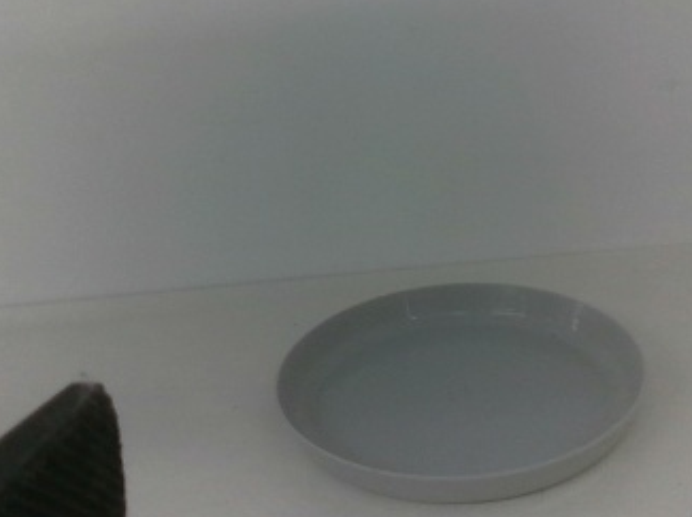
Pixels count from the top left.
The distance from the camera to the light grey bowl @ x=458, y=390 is 50.6 centimeters.
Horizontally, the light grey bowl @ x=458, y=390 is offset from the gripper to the right.
